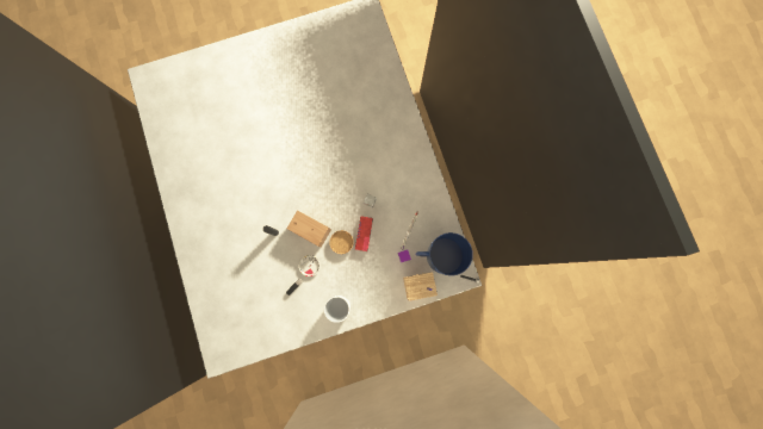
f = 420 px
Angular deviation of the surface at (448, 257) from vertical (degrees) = 90 deg
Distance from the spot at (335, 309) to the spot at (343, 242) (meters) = 0.169 m
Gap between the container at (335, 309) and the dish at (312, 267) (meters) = 0.074 m
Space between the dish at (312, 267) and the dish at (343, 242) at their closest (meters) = 0.043 m
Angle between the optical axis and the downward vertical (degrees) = 8 deg
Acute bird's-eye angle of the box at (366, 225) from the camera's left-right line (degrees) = 81 deg
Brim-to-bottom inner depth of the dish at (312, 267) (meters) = 0.008 m
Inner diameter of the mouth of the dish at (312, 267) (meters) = 0.050 m
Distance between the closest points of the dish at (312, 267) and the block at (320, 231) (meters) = 0.027 m
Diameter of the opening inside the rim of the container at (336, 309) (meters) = 0.056 m
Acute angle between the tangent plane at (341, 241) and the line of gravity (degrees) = 89 deg
